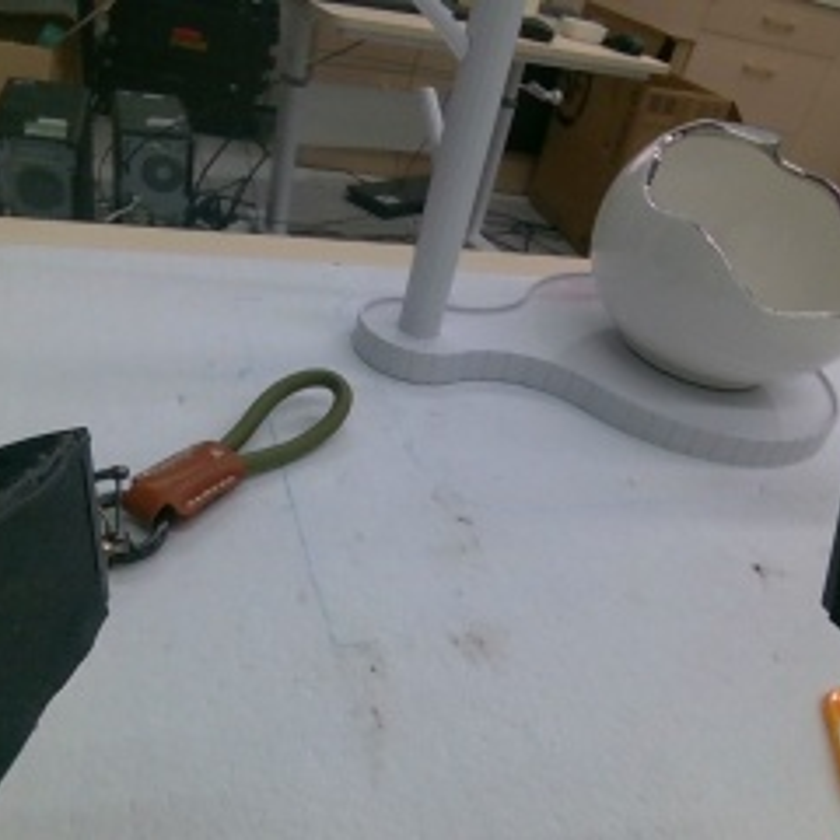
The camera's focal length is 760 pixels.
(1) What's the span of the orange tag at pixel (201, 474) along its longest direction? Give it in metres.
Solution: 0.042 m
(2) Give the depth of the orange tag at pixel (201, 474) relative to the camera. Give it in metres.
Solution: 0.250 m
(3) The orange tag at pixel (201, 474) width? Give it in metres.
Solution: 0.021 m
